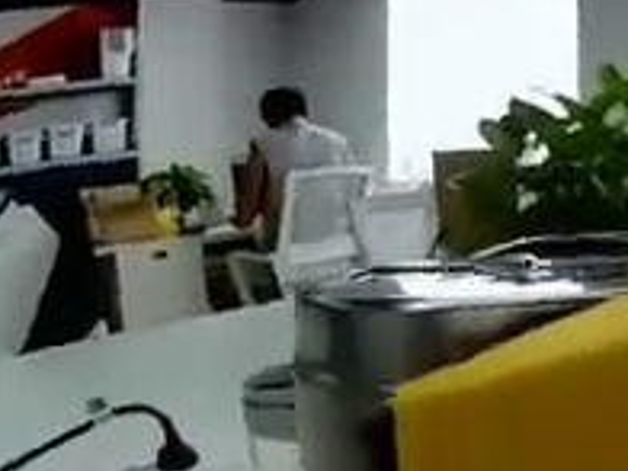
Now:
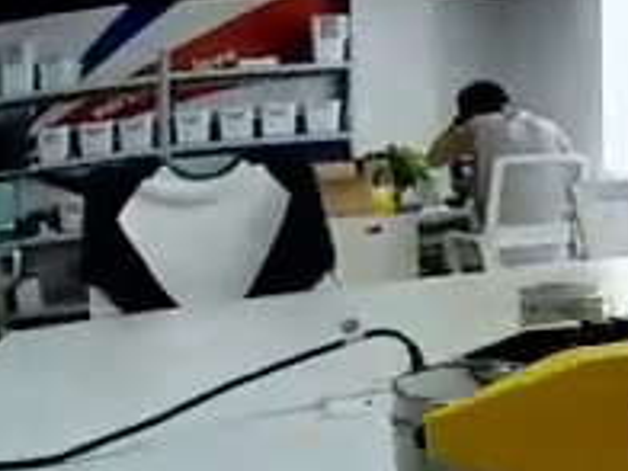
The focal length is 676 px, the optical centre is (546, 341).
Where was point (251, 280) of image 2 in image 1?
[27, 331]
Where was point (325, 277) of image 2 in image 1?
[99, 324]
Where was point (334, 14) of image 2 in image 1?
[121, 27]
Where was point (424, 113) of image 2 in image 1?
[209, 128]
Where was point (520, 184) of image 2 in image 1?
[311, 198]
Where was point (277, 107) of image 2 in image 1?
[64, 127]
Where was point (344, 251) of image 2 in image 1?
[129, 282]
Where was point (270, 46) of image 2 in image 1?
[58, 63]
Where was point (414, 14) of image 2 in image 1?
[201, 24]
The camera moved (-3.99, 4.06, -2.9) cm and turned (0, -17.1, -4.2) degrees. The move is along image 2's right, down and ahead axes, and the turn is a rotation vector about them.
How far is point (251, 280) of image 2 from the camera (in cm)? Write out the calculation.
In image 1: (27, 331)
Lens distortion: too large to triangulate
Depth by eye ≈ 110.4 cm
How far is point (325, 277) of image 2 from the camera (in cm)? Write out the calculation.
In image 1: (99, 324)
Lens distortion: too large to triangulate
Depth by eye ≈ 116.0 cm
